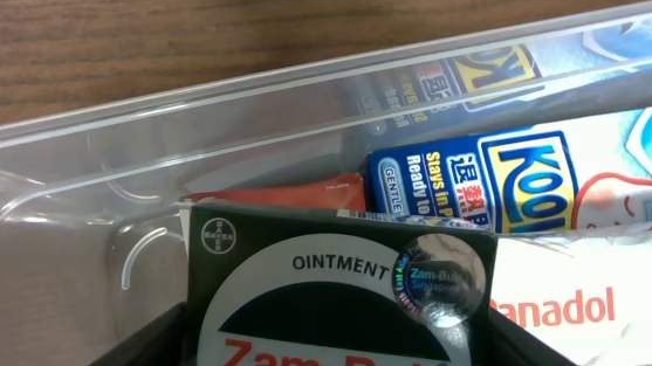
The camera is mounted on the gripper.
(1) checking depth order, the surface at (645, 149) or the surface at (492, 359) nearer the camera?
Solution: surface at (492, 359)
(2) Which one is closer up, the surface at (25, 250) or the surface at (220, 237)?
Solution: surface at (220, 237)
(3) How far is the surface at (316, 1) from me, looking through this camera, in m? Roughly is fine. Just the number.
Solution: 0.21
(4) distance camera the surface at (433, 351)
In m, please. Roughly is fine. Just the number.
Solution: 0.08
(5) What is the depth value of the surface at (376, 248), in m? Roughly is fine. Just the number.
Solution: 0.08
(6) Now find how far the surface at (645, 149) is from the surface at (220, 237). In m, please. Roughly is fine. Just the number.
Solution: 0.19
